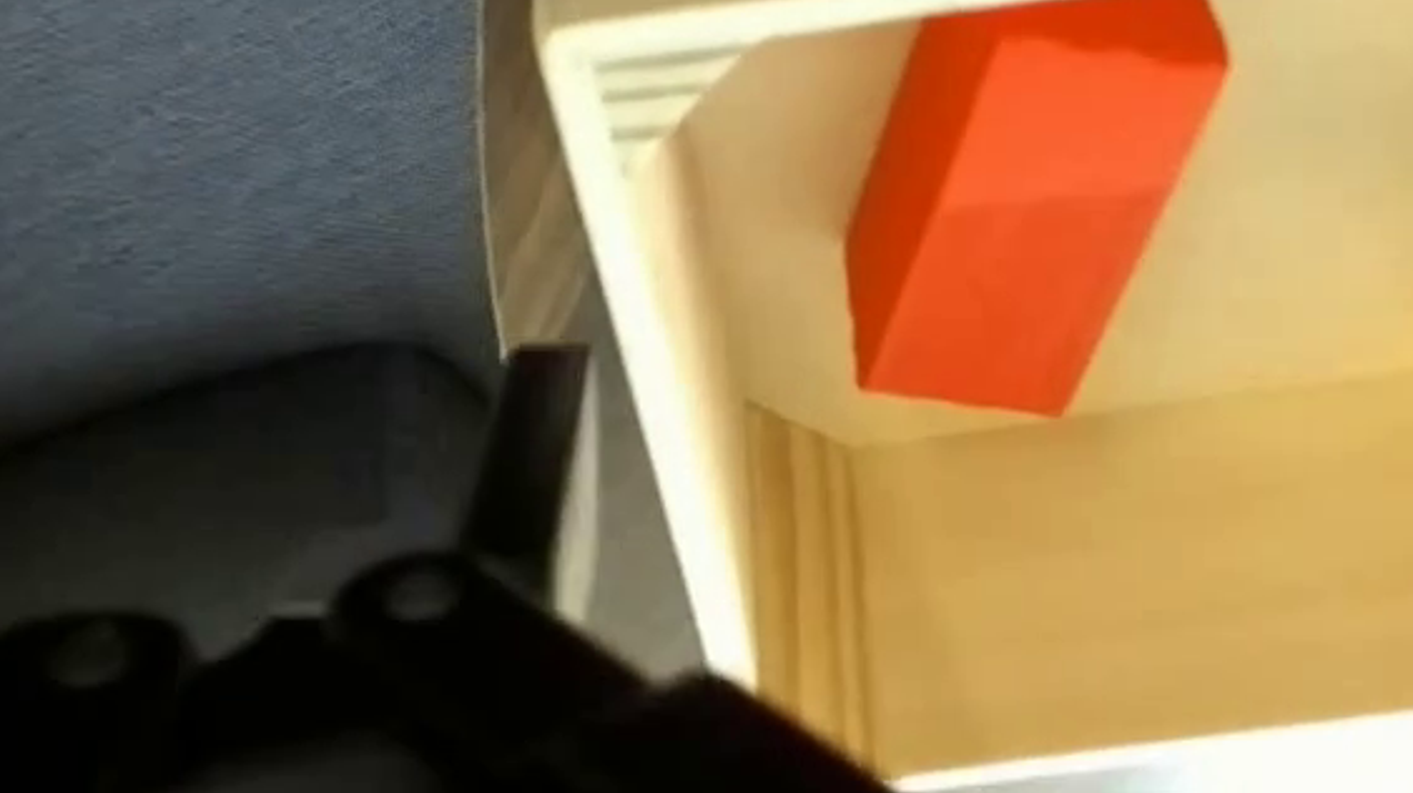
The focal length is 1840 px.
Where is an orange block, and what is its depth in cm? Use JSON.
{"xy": [1057, 91], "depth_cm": 20.8}
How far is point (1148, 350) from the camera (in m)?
0.276
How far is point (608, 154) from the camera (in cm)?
17.3
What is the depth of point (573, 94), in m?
0.168
